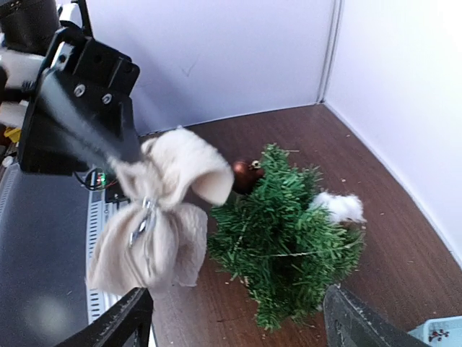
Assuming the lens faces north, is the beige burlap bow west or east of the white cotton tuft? west
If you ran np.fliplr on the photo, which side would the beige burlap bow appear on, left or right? right
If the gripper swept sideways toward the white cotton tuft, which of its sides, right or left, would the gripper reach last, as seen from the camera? right
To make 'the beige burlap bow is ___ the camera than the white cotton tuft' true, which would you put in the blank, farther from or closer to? closer to
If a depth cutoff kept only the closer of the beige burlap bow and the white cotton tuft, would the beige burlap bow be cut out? no
